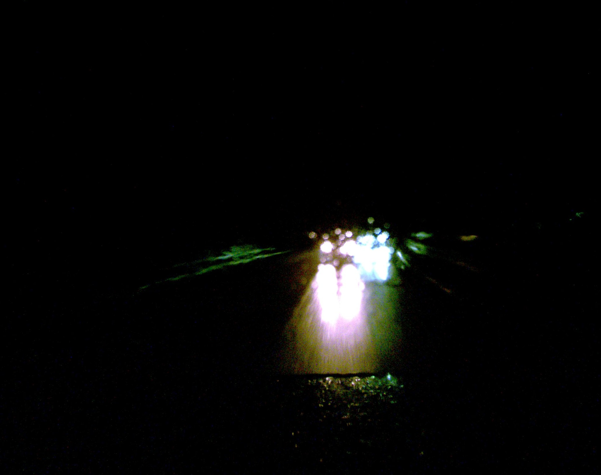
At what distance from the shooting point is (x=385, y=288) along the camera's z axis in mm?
8278

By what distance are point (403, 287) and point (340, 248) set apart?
24.2 feet

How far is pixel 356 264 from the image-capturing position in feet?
45.7

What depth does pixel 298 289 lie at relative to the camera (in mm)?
8189

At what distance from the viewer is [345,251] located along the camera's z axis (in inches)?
598

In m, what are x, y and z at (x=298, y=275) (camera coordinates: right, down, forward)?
(-0.08, 1.39, 10.48)

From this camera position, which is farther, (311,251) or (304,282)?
(311,251)

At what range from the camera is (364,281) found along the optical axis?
946 cm

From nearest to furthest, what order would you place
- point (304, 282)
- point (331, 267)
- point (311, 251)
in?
point (304, 282)
point (331, 267)
point (311, 251)

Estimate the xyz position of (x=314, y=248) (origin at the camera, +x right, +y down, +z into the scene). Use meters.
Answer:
(1.27, 0.95, 25.88)

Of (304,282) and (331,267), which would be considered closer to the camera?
(304,282)

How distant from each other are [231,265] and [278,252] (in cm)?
690

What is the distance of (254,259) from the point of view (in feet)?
54.1

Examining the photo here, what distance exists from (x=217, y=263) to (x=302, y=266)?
4.73m

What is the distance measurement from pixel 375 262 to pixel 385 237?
49.2 ft

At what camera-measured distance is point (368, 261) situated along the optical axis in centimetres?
1462

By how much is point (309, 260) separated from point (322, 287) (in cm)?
683

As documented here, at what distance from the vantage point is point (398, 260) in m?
14.6

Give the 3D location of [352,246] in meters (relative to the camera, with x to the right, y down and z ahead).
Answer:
(2.86, 0.48, 15.45)

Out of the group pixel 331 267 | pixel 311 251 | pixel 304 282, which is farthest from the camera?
pixel 311 251

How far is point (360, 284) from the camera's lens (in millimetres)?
8935

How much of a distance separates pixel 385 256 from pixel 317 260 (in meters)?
4.61
